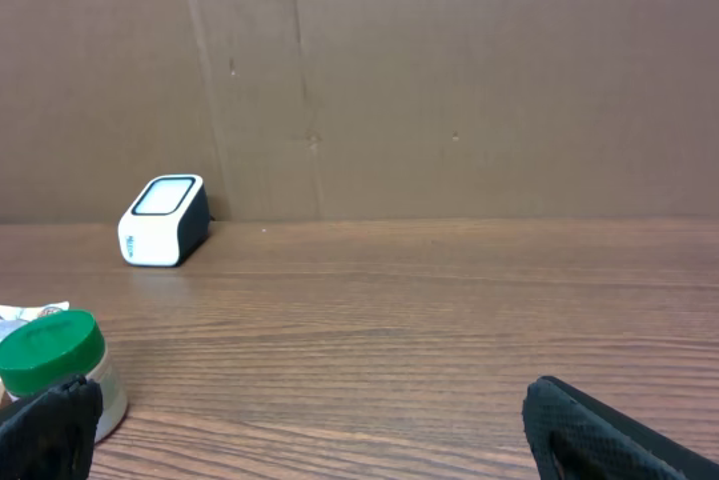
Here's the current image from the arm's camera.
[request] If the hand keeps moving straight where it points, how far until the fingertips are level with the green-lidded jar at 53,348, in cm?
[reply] 16.3 cm
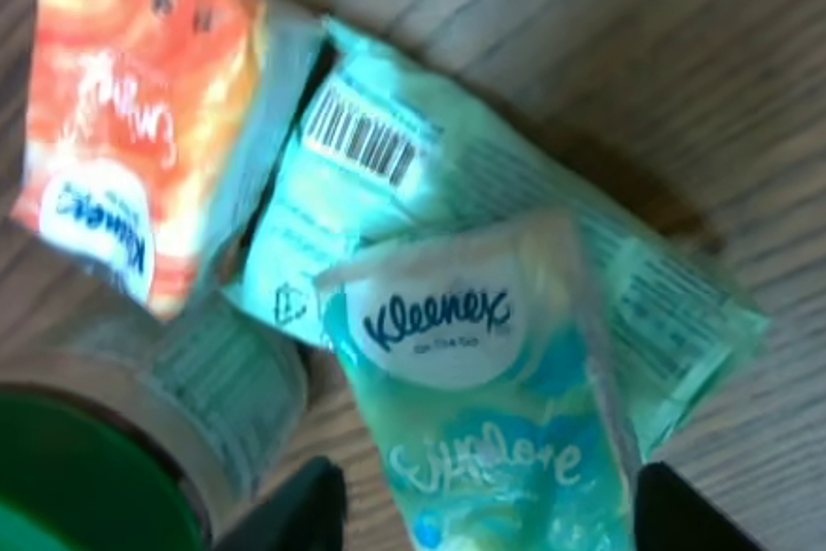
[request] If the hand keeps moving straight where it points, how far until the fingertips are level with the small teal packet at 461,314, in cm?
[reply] 2.7 cm
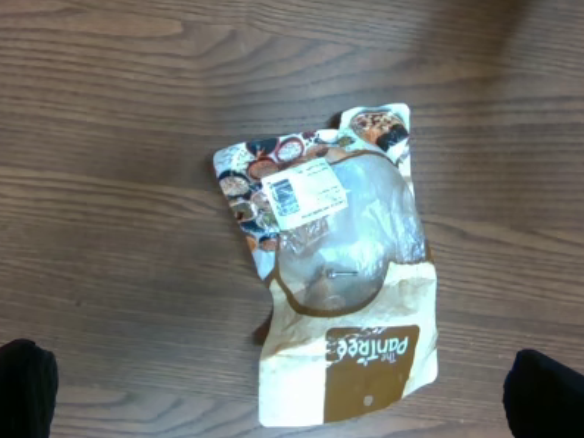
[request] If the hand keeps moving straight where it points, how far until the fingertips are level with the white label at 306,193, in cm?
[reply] 21.6 cm
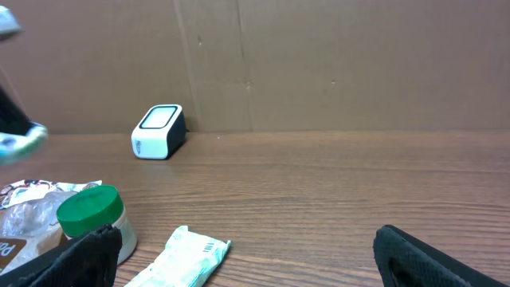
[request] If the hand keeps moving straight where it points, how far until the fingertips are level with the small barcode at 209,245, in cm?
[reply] 15.5 cm
